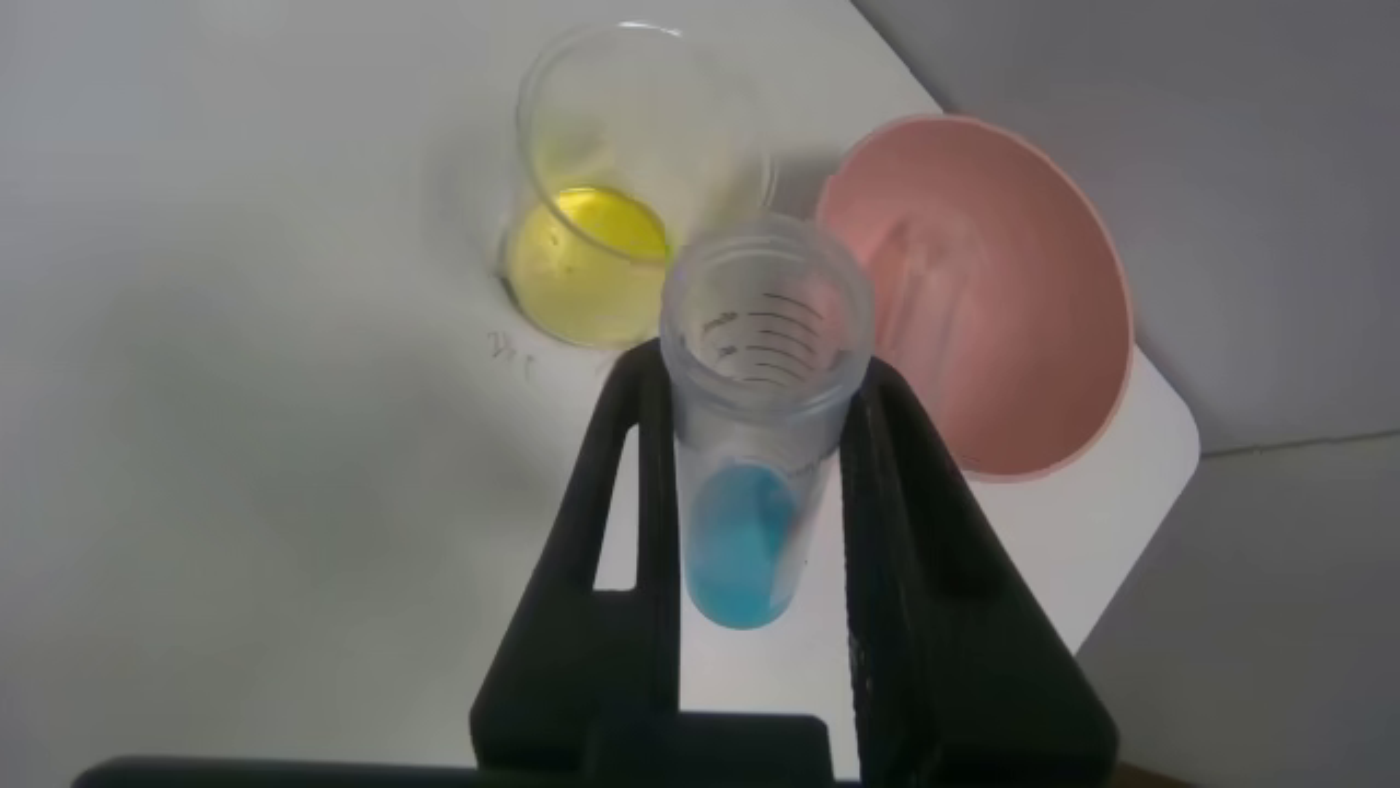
Length of the pink bowl located at (1022,386)? Use centimeters. No need to be exact. Number only. 15
Need the farther of the test tube located at (747,441) and the pink bowl located at (1022,386) from the camera. pink bowl
